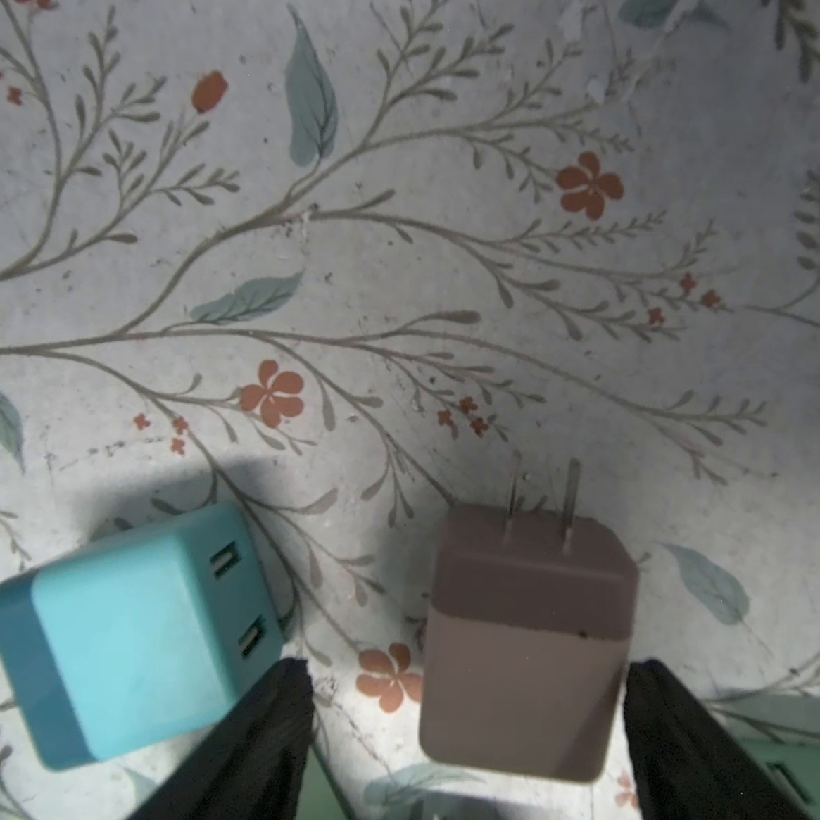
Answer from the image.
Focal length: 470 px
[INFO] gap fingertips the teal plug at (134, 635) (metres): 0.071
